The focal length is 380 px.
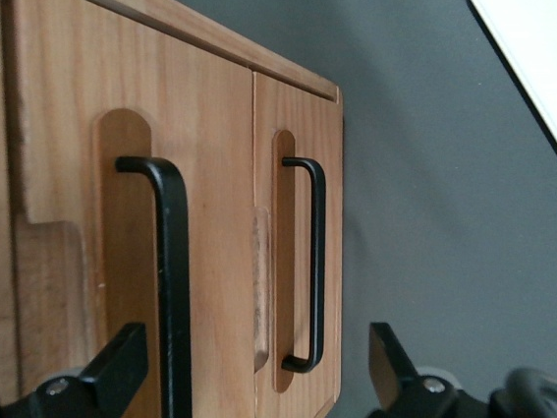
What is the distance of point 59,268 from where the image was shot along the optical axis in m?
0.148

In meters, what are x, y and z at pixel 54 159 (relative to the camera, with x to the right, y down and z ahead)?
(-0.086, -0.019, 0.144)

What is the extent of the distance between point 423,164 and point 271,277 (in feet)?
0.615

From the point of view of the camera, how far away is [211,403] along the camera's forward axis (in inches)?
9.08

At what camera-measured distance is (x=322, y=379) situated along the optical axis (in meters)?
0.377

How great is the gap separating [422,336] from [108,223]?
323mm

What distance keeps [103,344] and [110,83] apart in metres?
0.114

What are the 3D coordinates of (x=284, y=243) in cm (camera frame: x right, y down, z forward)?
(0.5, 2.6, 29.5)

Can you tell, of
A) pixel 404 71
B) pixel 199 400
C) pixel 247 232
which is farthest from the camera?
pixel 404 71

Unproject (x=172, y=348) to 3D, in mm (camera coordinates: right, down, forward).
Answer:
(-44, 58, 158)

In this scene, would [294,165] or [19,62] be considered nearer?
[19,62]

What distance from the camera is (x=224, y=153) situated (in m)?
0.232

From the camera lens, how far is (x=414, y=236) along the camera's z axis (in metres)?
0.370

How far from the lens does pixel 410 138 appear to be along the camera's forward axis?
0.365 metres

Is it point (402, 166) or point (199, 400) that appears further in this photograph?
point (402, 166)

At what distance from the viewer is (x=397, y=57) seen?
36.4 cm

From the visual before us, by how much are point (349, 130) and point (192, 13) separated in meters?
0.228

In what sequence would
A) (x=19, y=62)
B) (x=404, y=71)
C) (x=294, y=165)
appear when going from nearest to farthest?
(x=19, y=62)
(x=294, y=165)
(x=404, y=71)

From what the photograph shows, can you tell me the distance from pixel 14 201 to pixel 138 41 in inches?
3.59

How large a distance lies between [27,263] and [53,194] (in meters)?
0.027

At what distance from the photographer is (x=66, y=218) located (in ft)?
0.489

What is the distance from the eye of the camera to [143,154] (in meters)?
0.181

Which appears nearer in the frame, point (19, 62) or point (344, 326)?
point (19, 62)
